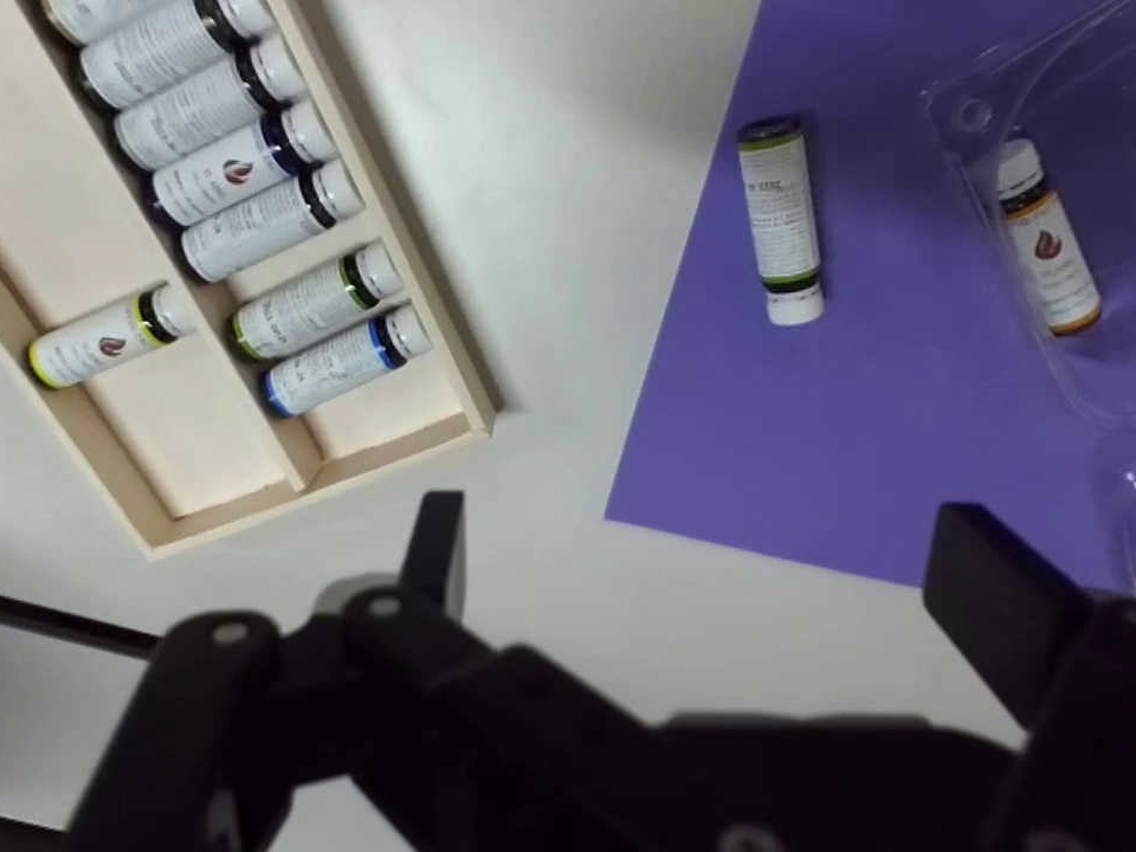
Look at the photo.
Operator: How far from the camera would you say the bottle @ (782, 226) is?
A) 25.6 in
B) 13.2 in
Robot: B)
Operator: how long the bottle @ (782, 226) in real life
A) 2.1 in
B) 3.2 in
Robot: B)
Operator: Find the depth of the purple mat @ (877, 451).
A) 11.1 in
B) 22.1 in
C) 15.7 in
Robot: C)
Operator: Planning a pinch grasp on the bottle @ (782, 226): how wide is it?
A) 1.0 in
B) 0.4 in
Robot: A)
